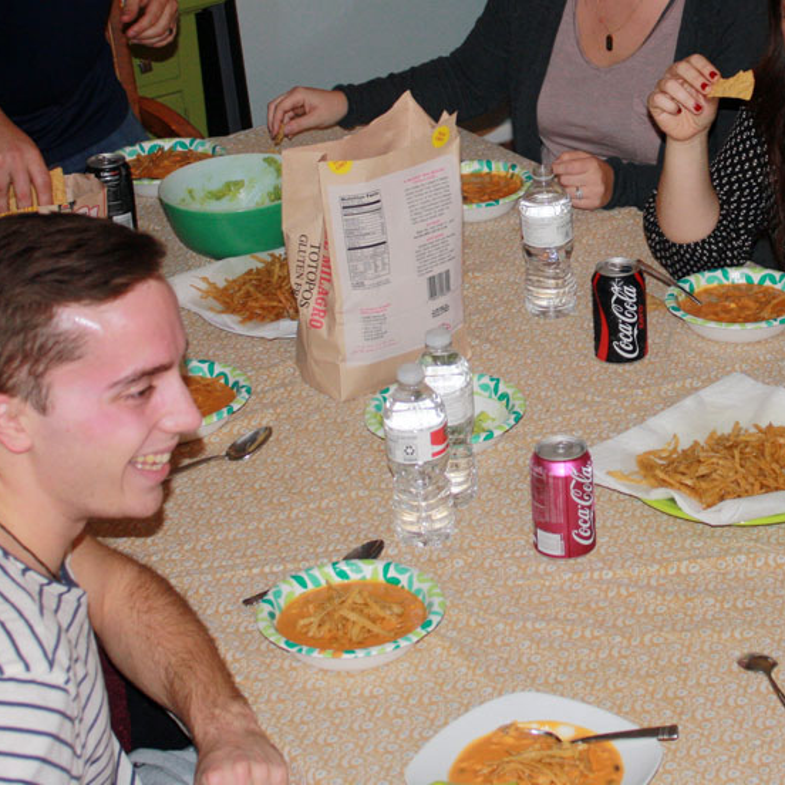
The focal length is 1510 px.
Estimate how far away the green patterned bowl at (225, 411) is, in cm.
202.9
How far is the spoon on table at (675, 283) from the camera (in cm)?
227.7
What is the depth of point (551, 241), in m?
2.232
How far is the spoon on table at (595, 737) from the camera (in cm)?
133.3
